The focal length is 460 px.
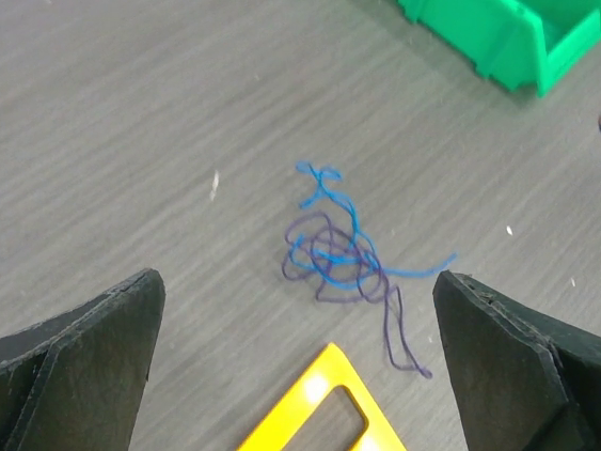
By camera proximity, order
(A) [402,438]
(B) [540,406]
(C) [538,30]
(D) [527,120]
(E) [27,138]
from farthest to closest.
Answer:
(D) [527,120] > (E) [27,138] > (C) [538,30] > (A) [402,438] > (B) [540,406]

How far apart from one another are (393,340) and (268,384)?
0.09 metres

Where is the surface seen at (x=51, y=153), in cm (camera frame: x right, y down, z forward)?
(-20.1, -5.8, 37.8)

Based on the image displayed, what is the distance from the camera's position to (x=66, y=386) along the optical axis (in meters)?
0.09

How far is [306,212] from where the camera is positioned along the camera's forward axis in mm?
367

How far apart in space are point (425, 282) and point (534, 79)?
204mm

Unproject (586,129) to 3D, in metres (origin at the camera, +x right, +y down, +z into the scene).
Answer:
(0.261, -0.087, 0.410)

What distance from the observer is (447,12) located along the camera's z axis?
415 mm

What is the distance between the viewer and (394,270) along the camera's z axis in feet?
1.15

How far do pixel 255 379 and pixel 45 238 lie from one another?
190 millimetres

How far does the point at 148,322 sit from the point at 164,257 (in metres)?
0.22

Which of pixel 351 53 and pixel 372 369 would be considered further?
pixel 351 53

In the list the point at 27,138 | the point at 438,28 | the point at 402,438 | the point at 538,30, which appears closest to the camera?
the point at 402,438

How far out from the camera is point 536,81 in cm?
38.5

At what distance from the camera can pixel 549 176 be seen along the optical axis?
1.277 feet

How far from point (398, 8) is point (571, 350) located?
44.8 cm

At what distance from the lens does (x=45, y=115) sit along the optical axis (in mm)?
390

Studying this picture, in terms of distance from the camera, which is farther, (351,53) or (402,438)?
(351,53)

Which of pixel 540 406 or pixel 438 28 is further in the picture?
pixel 438 28

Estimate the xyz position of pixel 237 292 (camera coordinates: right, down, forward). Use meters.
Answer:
(-0.046, 0.049, 0.341)

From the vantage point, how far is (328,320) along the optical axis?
1.102 ft

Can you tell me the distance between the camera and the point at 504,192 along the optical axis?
38.2 cm

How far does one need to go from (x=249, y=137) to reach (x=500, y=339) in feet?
1.05
